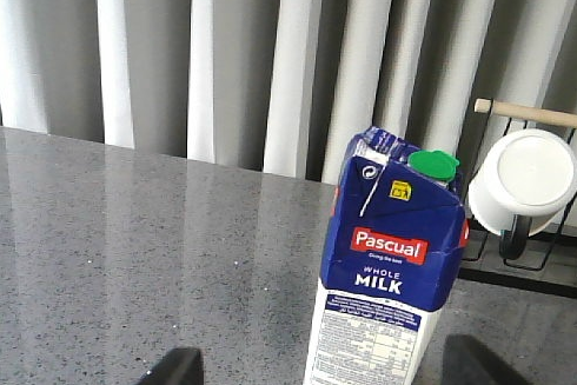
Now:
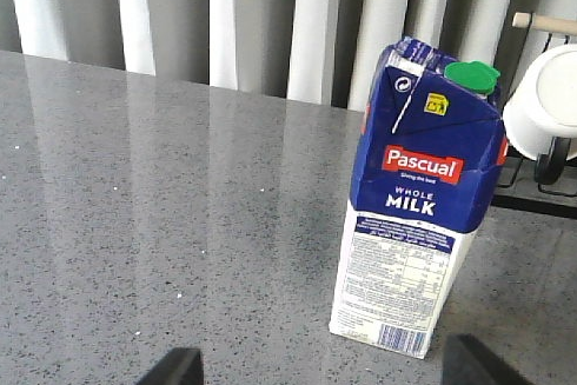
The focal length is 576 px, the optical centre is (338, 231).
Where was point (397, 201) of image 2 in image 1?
[365, 280]
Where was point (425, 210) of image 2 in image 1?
[393, 288]
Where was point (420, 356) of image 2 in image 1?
out of view
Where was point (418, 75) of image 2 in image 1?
[383, 164]
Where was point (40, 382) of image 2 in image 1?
out of view
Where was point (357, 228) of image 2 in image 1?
[327, 306]
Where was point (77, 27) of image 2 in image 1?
[58, 102]
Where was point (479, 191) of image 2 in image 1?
[443, 271]
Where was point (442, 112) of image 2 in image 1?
[406, 198]
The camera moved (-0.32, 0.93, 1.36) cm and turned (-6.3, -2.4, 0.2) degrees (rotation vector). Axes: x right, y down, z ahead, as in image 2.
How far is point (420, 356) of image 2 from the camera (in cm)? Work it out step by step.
Match in image 1: out of view, so can't triangulate
Depth by eye ~ 41.1 cm
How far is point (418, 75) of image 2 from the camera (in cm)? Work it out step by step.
Match in image 1: (383, 164)
Lens distortion: small
Corrected for the turn = (383, 164) rotated by (6.3, 2.4, -0.2) degrees = (408, 98)
Disparity in y = 98 - 75 = 23 px
Pixels from centre = 98 - 231 = -133 px
Depth = (focal length * move down - pixels from centre * move ahead) / disparity = (576 * 0.93 - (-133) * 1.36) / 23 = (535.68 - (-180.88)) / 23 = 716.56 / 23 = 31.2 cm
